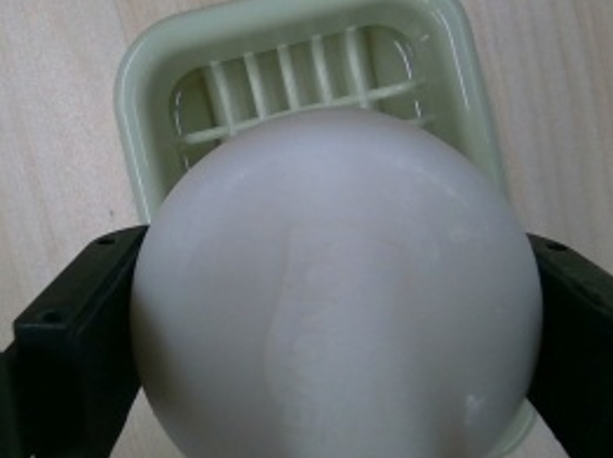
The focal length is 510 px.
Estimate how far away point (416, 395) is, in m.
0.070
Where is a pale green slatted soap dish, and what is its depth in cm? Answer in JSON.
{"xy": [353, 38], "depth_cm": 12.8}
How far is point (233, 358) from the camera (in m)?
0.072
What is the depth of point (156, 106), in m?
0.122
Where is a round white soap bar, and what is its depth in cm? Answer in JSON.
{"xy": [337, 311], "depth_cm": 6.9}
